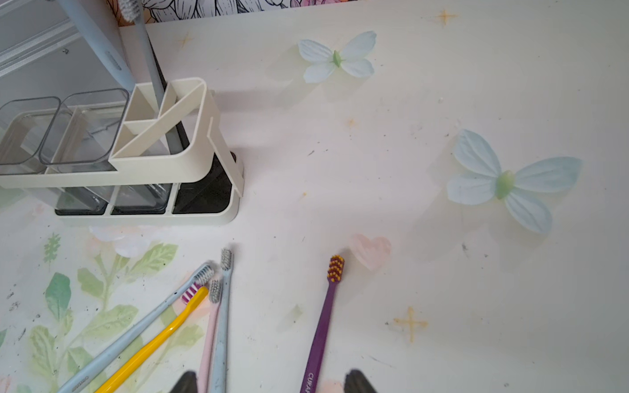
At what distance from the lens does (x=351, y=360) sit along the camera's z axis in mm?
252

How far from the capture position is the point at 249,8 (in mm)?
505

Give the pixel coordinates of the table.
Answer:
[498, 73]

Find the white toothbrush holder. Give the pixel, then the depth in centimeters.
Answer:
[219, 142], 26.4 centimeters

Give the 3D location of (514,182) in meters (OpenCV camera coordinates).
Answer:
(0.187, -0.011, 0.320)

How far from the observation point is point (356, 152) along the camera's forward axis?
348 mm

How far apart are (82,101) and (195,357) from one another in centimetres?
25.6

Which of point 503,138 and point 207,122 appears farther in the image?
point 503,138

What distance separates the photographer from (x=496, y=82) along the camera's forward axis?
0.380 meters

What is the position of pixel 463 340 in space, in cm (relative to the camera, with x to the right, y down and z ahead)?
(11.7, 10.9, 25.8)

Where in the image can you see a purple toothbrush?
(312, 362)

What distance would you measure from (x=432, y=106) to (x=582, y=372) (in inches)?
10.13

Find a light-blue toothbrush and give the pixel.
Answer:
(76, 12)

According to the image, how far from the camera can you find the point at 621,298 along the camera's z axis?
0.884 ft

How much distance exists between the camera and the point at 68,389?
236mm

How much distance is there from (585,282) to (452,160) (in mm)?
139

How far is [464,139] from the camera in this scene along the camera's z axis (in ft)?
1.139

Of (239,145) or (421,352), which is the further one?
(239,145)

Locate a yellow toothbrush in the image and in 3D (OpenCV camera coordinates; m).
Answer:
(137,362), at (-0.164, 0.144, 0.248)

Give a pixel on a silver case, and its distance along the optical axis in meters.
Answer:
(3,40), 0.274 meters

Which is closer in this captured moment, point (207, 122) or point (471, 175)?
point (207, 122)

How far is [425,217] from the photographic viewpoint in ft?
1.013

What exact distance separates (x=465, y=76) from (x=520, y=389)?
0.303 meters
